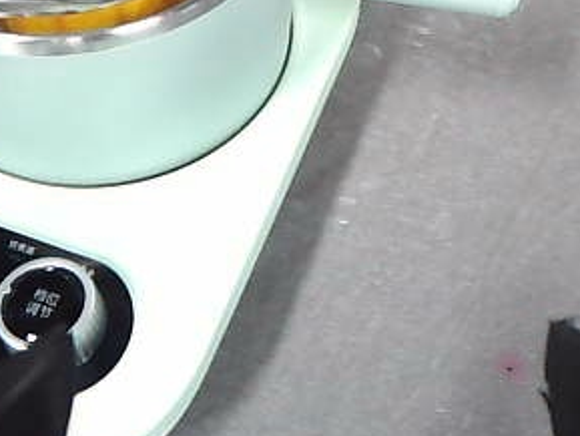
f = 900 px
Of point column 105, row 47 and point column 63, row 226, nearest the camera position is point column 105, row 47.
From the lens, point column 314, row 328 is about 15 inches away.
From the viewpoint of this photo, point column 83, row 432 is 12 inches away.
The estimated distance from point column 528, row 230 to point column 83, row 432 is 8 inches.
For point column 528, row 230 versus point column 121, row 410, closer to the camera is point column 121, row 410.
